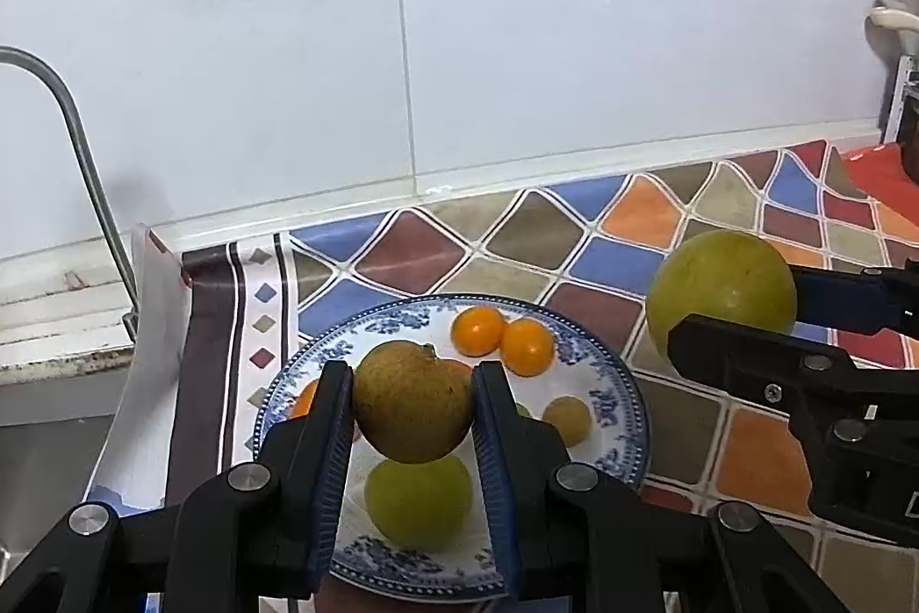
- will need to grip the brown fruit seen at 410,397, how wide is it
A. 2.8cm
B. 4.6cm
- A.
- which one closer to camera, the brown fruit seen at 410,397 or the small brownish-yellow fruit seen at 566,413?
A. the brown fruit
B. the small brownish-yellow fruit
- A.
